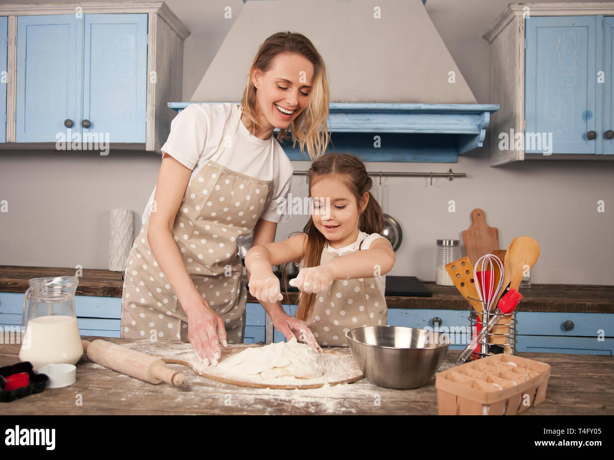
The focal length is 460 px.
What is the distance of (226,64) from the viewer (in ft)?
7.48

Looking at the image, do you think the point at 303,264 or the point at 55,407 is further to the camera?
the point at 303,264

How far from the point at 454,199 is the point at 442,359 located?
189 centimetres

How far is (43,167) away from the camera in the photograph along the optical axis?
271cm

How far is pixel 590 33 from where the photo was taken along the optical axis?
7.30 feet

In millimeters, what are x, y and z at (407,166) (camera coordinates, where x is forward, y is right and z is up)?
(2597, 572, 359)

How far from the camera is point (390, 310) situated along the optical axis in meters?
2.02

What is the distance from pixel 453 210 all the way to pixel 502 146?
43 centimetres

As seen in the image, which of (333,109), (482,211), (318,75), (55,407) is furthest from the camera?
(482,211)

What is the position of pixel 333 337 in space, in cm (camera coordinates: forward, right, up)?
(135, 8, -32)

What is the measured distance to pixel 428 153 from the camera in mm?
2564

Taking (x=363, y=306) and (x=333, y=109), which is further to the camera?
(x=333, y=109)

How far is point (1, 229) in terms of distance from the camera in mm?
2753

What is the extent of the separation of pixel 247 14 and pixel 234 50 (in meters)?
0.21

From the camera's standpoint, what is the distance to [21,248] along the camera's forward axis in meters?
2.74

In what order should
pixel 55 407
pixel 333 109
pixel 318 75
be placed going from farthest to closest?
pixel 333 109 → pixel 318 75 → pixel 55 407

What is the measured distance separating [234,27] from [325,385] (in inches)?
79.7

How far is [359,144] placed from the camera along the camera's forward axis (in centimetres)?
256

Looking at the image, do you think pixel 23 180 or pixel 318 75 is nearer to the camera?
pixel 318 75

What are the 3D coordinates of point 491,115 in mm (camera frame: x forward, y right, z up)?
(2477, 996, 616)

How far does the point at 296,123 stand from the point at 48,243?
2.06 meters

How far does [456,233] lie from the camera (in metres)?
2.59

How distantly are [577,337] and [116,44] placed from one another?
2598 millimetres
